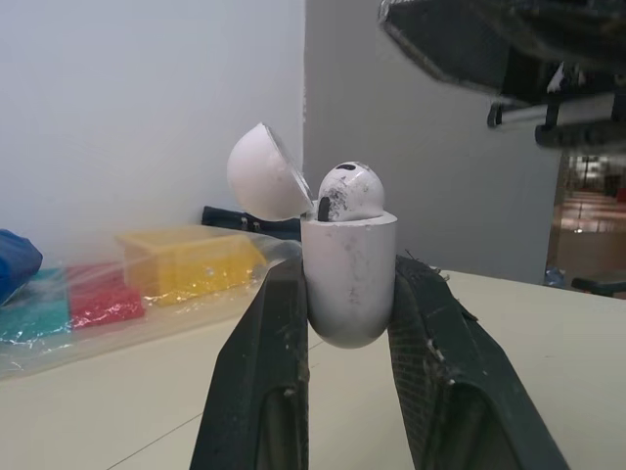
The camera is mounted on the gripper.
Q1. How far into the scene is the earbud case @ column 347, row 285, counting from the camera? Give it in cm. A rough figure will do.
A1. 8 cm

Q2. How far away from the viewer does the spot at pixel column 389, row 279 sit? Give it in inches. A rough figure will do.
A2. 3 in

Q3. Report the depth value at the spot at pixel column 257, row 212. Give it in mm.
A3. 82 mm

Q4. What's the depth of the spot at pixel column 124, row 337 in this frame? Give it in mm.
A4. 369 mm

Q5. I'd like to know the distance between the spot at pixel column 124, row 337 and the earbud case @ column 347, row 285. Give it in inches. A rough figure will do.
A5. 14 in

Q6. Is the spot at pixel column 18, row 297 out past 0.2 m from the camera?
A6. yes

